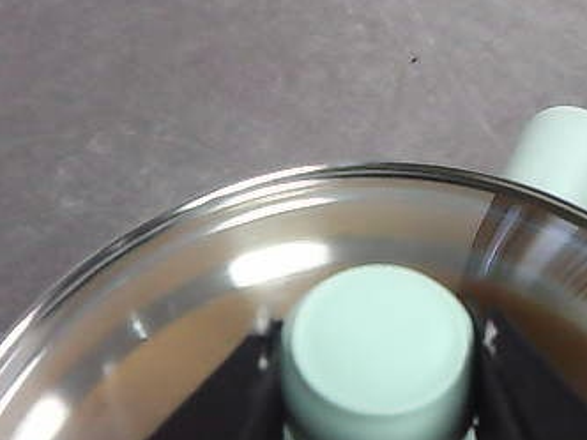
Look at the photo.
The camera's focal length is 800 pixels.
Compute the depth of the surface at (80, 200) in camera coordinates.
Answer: 41.4 cm
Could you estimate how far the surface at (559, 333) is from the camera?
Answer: 17.1 cm
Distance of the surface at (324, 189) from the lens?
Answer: 19.3 cm
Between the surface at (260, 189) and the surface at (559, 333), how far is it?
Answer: 7.5 cm
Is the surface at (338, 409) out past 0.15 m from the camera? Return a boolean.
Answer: false
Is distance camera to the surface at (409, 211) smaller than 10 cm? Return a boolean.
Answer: false
